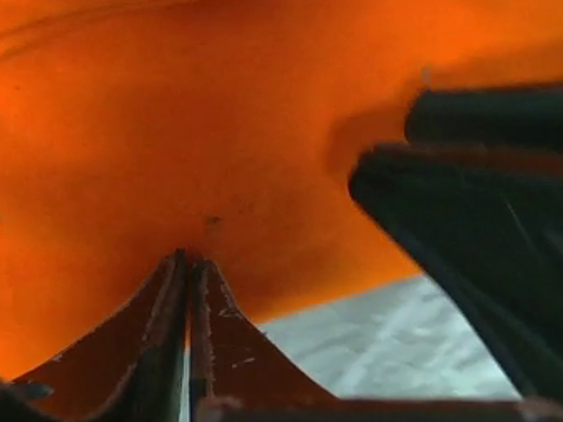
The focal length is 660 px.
Input: Please report the distance between the lens and the spot at (156, 5). In millimetres, please.
Output: 116
Input: Which of the spot at (186, 269) or the spot at (470, 376) is the shorter distance from the camera?
Output: spot at (186, 269)
Input: Where along the depth axis is the spot at (129, 382), counting from the camera in millimetres?
Output: 78
Input: What's the distance from my viewpoint to the spot at (421, 89) in millimetres?
Output: 150
Input: Tell me: the spot at (17, 232) or the spot at (24, 14), which is nearer the camera?
Output: spot at (24, 14)
